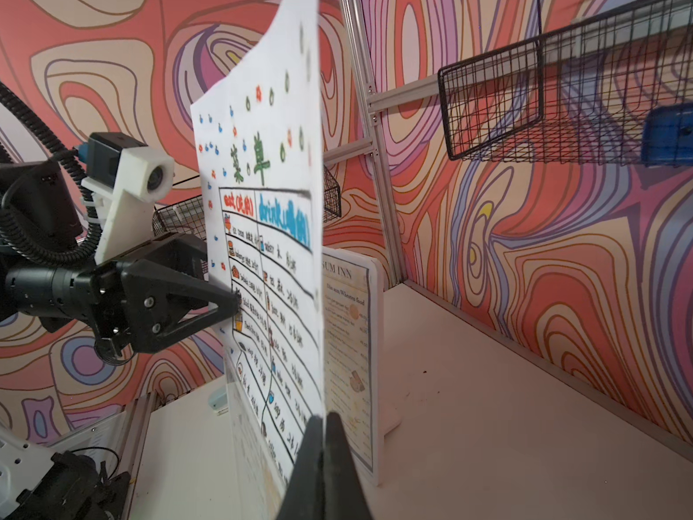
Query: Determine whether pixel (161, 440) is positioned farther from the camera than pixel (456, 298). (yes/no)
Result: no
Query: Please compute the straight-line distance between pixel (387, 83) and pixel (83, 503). Answer in centimetres. Just the number.
Result: 89.9
Query: Which is more close to camera, pixel (387, 83) or pixel (109, 489)?
Result: pixel (109, 489)
Query: Determine whether pixel (18, 41) is located at a distance greater than 20 centimeters from the camera. (yes/no)
Result: yes
